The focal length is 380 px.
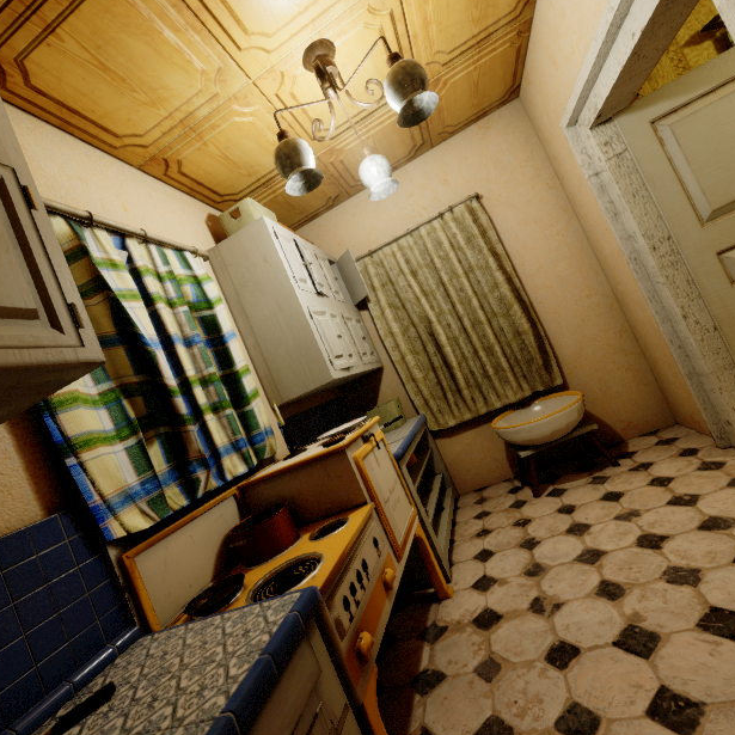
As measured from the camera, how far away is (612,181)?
7.60 ft

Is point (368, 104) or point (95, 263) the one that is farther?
point (368, 104)

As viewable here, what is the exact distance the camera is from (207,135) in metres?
2.19

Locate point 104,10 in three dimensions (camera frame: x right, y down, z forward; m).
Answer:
(-0.99, -1.34, 1.43)

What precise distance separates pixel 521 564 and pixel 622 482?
0.96 m

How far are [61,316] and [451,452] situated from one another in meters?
3.12

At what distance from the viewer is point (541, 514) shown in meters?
2.54

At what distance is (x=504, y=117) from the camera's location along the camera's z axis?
318 cm

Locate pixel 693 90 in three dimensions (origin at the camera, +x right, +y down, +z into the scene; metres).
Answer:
(1.83, -1.55, 2.13)

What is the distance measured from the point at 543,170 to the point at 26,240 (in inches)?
135

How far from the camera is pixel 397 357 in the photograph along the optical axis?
3449 mm

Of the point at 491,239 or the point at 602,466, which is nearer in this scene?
the point at 602,466

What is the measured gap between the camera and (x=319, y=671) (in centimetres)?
93

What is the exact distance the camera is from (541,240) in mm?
3169

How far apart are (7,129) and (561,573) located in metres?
2.65

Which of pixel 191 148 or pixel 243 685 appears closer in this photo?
pixel 243 685

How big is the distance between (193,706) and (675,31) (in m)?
2.88

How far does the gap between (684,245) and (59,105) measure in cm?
326

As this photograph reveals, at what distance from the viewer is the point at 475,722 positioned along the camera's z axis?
1.36 metres

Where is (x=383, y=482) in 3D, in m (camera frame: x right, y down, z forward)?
(0.08, 0.56, 1.87)

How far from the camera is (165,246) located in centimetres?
202

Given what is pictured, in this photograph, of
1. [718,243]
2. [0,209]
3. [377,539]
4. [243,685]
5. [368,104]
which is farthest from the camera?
[718,243]

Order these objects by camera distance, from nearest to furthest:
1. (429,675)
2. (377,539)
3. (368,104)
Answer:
(377,539) < (429,675) < (368,104)
